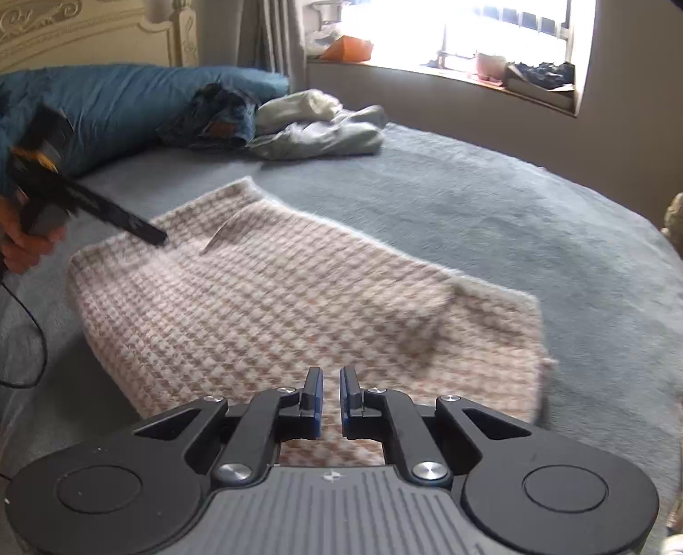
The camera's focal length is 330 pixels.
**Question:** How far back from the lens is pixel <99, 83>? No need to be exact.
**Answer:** Approx. 664 mm.

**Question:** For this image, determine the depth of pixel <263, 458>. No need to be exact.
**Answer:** Approx. 61 mm.

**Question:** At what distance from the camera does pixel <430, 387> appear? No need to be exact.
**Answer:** Approx. 234 mm.

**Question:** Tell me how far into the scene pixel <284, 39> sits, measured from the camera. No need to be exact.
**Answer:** Approx. 1398 mm.

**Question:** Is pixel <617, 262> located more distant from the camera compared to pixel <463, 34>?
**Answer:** No.

